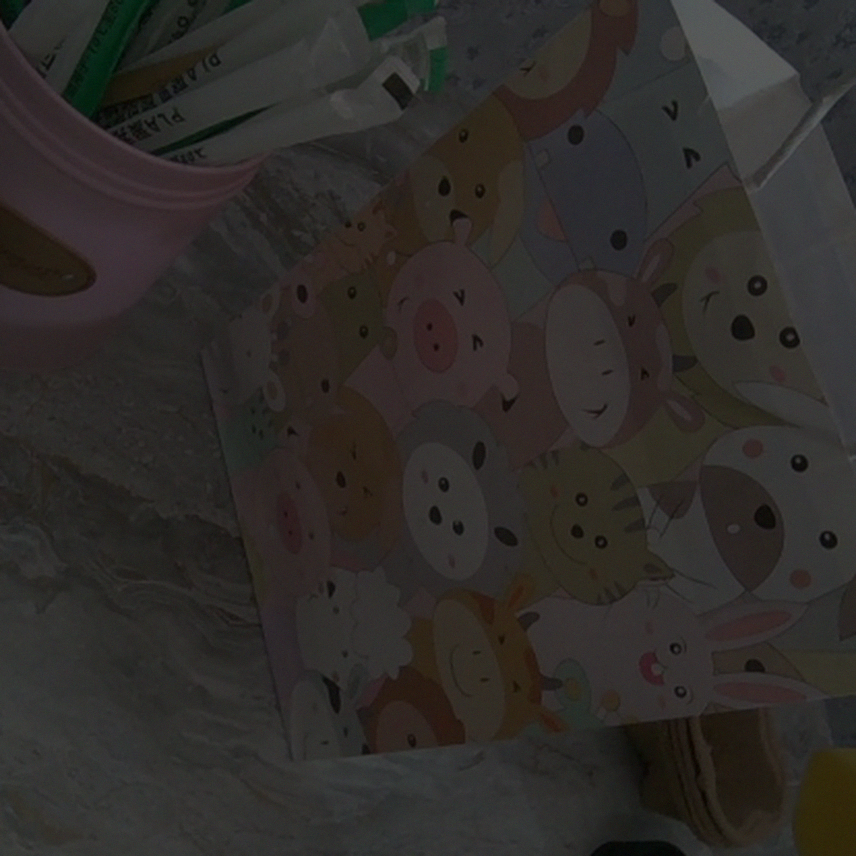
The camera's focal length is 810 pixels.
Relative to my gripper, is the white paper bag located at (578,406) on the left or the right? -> Confirmed: right.
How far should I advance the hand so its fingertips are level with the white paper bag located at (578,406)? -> 175 millimeters ahead.
